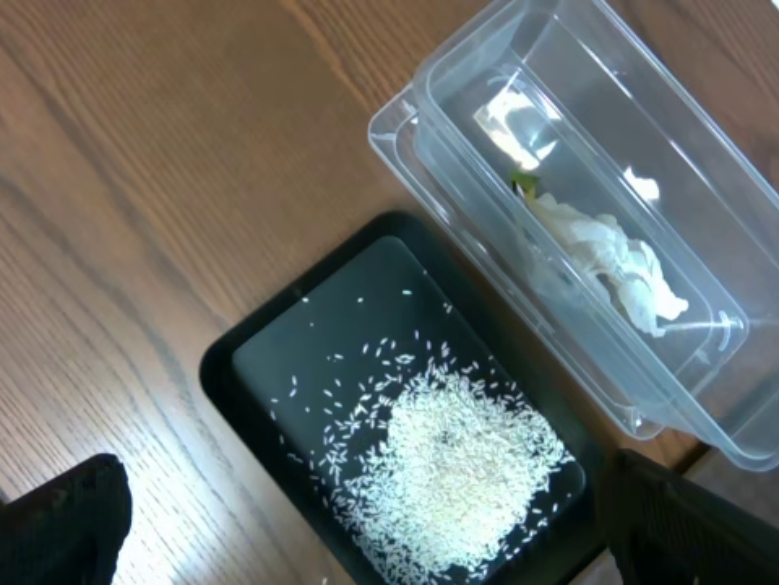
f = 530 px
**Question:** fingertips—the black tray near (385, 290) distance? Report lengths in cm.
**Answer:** 30.8 centimeters from the fingertips.

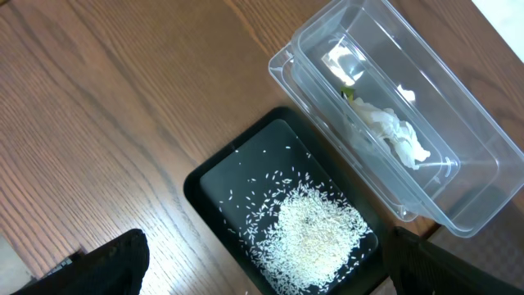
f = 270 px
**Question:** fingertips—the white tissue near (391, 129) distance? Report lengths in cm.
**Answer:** 32.1 centimeters from the fingertips.

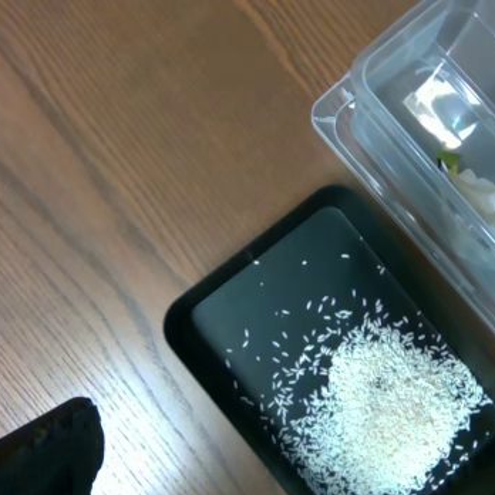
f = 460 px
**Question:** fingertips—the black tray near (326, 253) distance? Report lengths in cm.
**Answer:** 30.8 centimeters from the fingertips.

